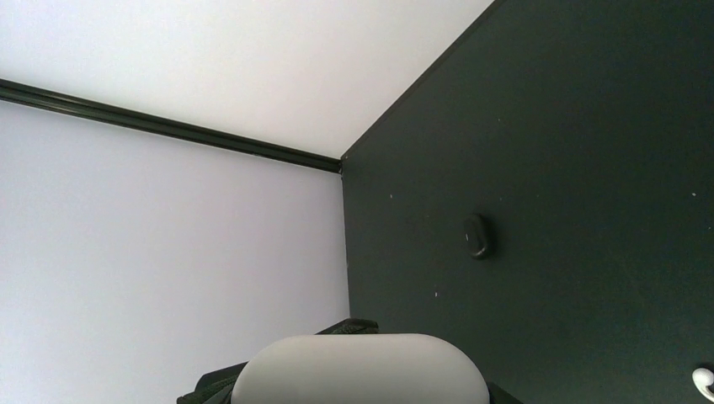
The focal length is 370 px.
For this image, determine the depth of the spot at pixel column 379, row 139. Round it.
32 inches

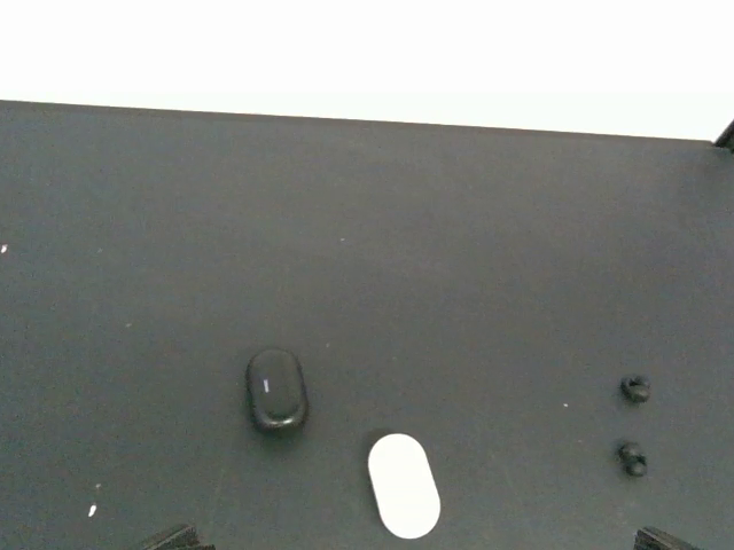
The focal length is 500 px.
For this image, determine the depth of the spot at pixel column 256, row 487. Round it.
13 inches

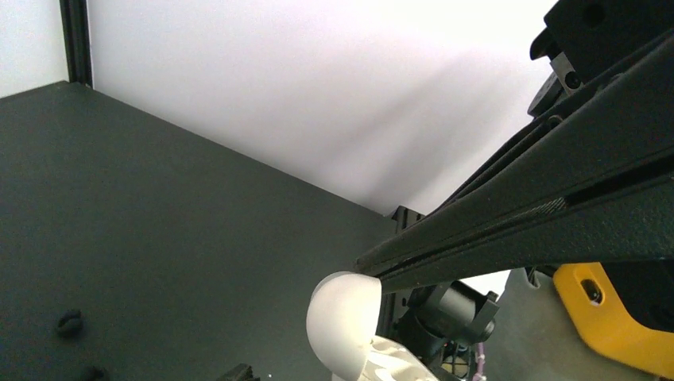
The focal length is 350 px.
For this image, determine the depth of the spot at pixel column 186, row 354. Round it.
15 inches

